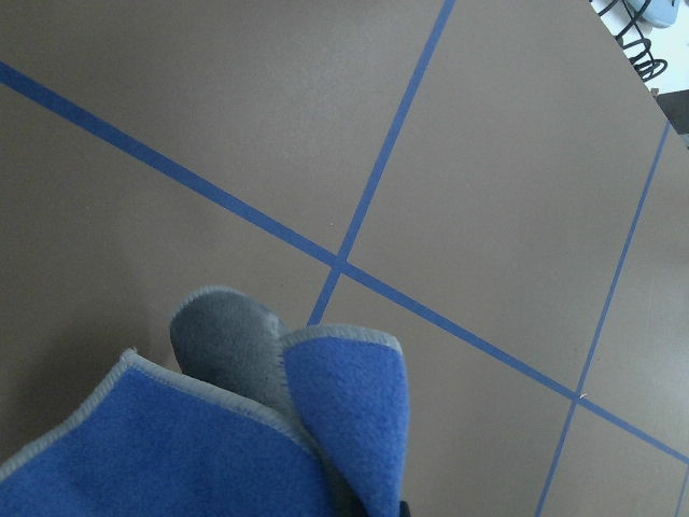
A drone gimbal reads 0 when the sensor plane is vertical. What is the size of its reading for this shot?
55°.
